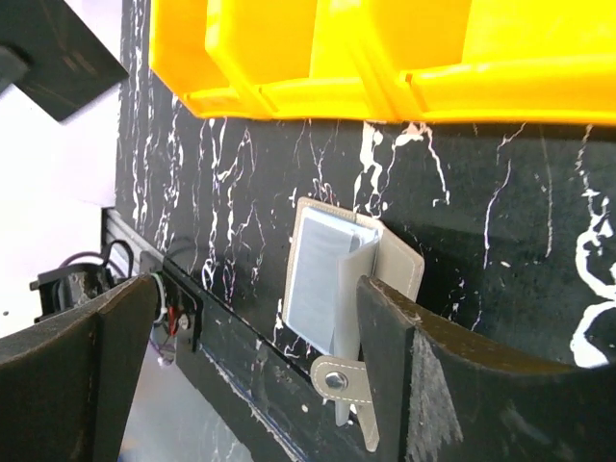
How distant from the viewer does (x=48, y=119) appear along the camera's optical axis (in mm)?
653

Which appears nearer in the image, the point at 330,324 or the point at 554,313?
the point at 554,313

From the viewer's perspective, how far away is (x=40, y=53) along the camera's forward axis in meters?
0.206

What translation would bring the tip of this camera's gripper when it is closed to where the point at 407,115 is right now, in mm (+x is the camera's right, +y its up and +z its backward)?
(68, 76, -62)

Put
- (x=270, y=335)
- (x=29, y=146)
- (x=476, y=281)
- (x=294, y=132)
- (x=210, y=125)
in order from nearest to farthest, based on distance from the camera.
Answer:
1. (x=476, y=281)
2. (x=294, y=132)
3. (x=270, y=335)
4. (x=210, y=125)
5. (x=29, y=146)

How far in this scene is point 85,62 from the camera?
0.216m

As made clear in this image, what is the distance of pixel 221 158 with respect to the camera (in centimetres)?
42.2

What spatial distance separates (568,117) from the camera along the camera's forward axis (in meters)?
0.161

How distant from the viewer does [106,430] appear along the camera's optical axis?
99 millimetres

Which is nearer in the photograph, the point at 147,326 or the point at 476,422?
the point at 476,422

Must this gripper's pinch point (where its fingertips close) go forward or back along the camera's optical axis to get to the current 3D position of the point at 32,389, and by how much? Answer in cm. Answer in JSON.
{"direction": "back", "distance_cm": 8.0}

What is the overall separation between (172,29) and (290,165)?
0.539 feet

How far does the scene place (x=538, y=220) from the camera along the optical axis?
0.199 metres

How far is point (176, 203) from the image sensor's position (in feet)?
1.680

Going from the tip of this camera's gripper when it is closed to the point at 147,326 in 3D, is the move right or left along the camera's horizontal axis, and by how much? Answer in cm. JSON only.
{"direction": "left", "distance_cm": 3.4}

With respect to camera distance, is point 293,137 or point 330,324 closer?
point 330,324

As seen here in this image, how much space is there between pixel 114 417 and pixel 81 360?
0.091 feet

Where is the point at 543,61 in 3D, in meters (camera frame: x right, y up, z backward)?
(0.084, 0.061, -0.156)

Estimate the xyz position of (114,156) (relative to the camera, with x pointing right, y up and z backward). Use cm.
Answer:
(-35.5, 13.6, -73.6)

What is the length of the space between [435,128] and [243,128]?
203 millimetres

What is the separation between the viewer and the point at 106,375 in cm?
9.9

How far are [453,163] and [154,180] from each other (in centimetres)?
44.8

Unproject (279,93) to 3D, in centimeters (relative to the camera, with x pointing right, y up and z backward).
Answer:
(-1.9, 8.8, -26.8)

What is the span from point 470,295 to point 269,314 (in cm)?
18.8

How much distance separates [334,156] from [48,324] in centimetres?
23.3

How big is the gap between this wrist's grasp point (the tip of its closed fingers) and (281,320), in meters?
0.212

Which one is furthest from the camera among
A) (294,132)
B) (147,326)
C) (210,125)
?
(210,125)
